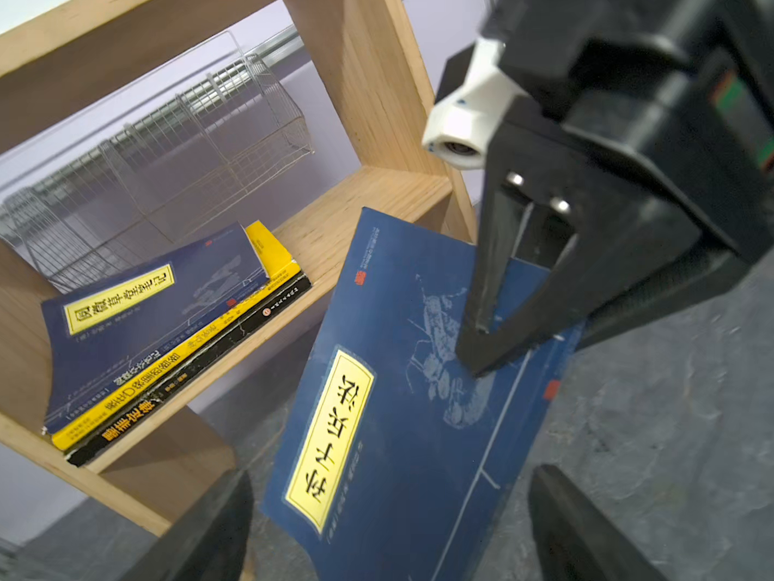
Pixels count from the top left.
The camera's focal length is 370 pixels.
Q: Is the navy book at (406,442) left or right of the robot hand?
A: right
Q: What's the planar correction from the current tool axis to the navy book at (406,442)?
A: right by 0.012m; down by 0.042m
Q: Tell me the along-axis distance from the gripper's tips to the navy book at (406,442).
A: 0.052m
